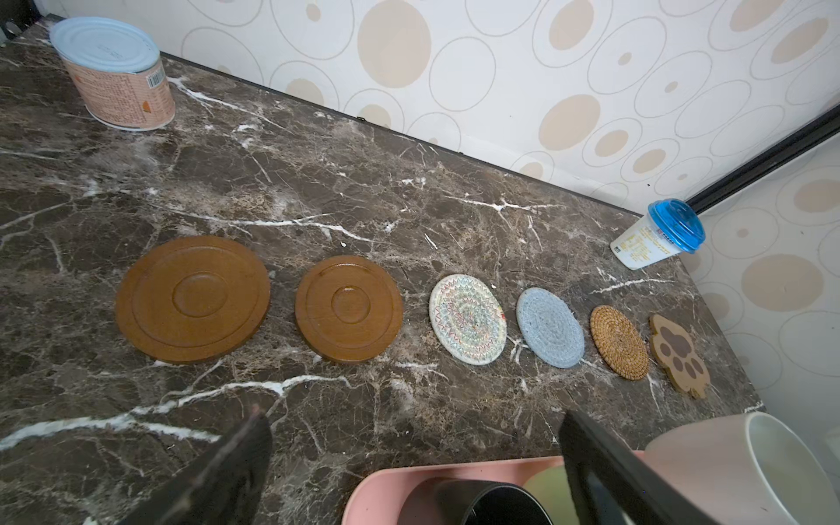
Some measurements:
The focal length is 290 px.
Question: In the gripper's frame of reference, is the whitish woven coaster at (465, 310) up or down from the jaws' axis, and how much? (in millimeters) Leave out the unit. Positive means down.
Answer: 122

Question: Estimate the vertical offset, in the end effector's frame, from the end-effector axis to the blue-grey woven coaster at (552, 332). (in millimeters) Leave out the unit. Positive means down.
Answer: 170

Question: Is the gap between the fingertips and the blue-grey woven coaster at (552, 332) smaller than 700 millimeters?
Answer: yes

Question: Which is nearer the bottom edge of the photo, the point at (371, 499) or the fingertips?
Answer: the point at (371, 499)

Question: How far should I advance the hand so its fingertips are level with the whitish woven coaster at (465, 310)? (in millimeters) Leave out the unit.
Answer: 231

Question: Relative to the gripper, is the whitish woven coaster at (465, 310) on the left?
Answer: no

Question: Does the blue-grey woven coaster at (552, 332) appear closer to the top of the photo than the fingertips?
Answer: yes

